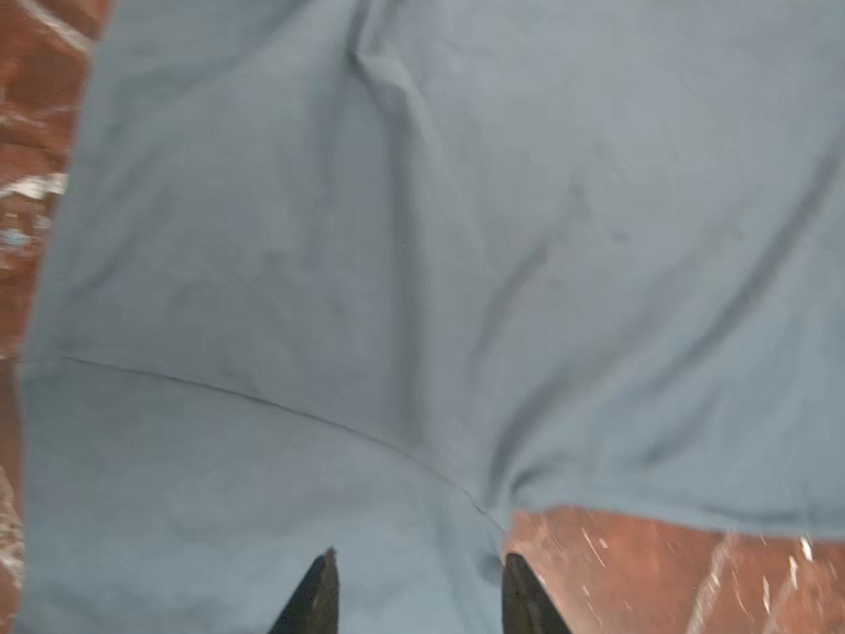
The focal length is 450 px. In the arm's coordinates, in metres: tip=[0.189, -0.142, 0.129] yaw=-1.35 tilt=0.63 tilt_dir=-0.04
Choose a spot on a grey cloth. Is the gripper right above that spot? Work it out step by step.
Grey cloth: at (533, 219)
Where the gripper would land: (365, 479)
Gap right in the picture ≈ 0.090 m
Gap up in the picture ≈ 0.126 m
Picture right, in the arm's axes = (cos(yaw), sin(yaw)) = (cos(-1.35), sin(-1.35)) = (0.219, -0.976)
Picture up, in the arm's axes = (-sin(yaw), cos(yaw)) = (0.976, 0.219)
Move = gap right × picture right + gap up × picture up = 0.090 × (0.219, -0.976) + 0.126 × (0.976, 0.219) = (0.143, -0.060) m
Target = tip + move = (0.189, -0.142) + (0.143, -0.060) = (0.332, -0.202) m
Distance to move = √(0.143² + (-0.060)²) = 0.155 m
Lined up (within 0.02 m)? 0.155 ≥ 0.02, so no
